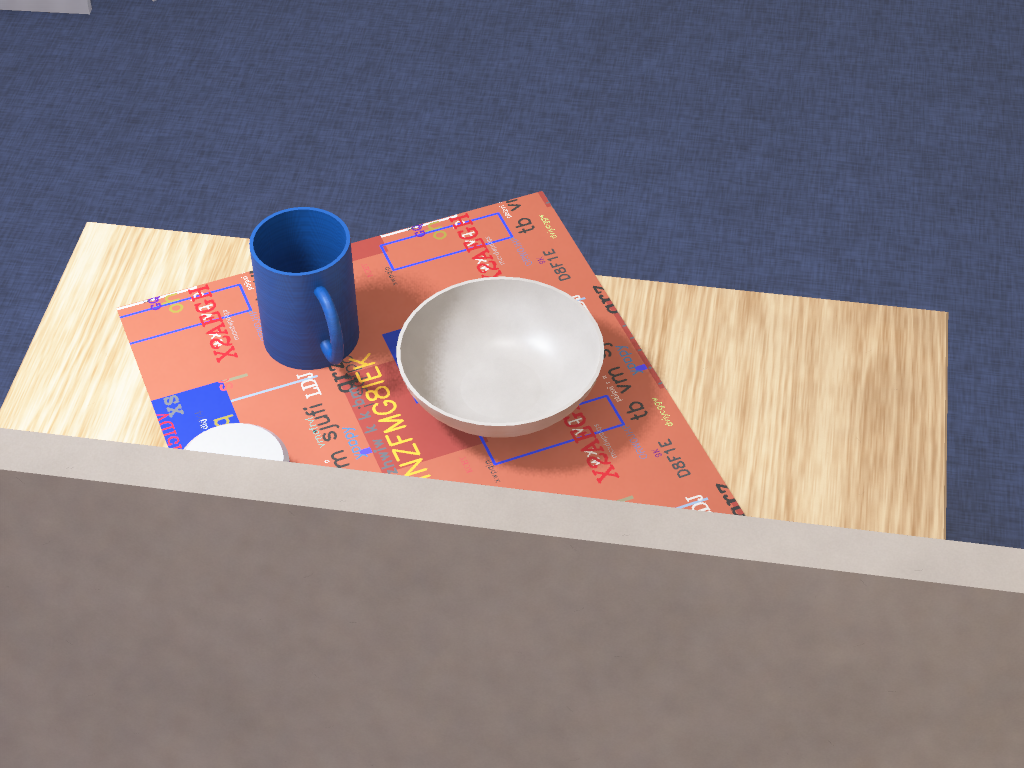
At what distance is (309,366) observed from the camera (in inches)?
61.48

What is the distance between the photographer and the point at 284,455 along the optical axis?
145.7cm

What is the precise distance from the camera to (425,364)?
1.54m

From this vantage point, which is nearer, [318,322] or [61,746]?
[61,746]

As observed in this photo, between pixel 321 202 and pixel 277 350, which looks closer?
pixel 277 350

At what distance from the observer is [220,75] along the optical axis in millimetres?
2882

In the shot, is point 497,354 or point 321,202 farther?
point 321,202

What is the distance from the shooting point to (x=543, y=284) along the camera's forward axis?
1559 mm

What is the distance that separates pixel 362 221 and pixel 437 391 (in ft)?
3.79

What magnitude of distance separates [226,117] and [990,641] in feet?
7.38

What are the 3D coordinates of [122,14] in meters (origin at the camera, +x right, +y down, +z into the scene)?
(-0.606, -0.574, 2.989)

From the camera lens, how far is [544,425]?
4.826 ft

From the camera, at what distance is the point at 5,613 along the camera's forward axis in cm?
79.1

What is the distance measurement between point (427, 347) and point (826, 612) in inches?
34.42

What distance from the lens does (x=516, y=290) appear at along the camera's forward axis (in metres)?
1.57

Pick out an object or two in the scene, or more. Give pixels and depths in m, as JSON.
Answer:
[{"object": "mug", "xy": [310, 301], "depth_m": 1.509}]

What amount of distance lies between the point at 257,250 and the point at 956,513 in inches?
42.90

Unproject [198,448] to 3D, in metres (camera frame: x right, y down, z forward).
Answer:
(-0.238, 0.049, 1.461)
